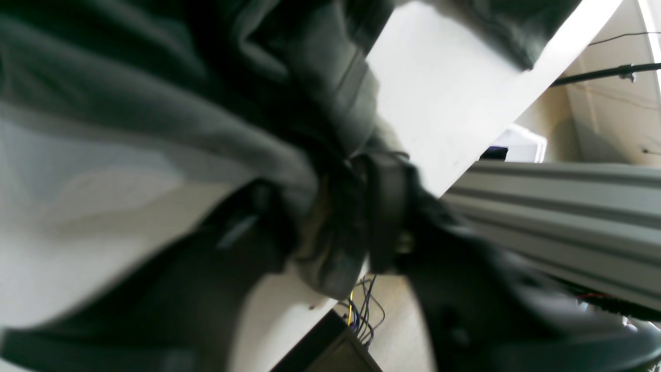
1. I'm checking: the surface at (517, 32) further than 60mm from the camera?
Yes.
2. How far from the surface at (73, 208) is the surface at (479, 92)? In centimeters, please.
About 16.5cm apart.
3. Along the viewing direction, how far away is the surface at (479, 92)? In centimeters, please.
About 13.9cm from the camera.
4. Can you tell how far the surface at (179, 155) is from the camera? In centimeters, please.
It's about 8.3cm away.
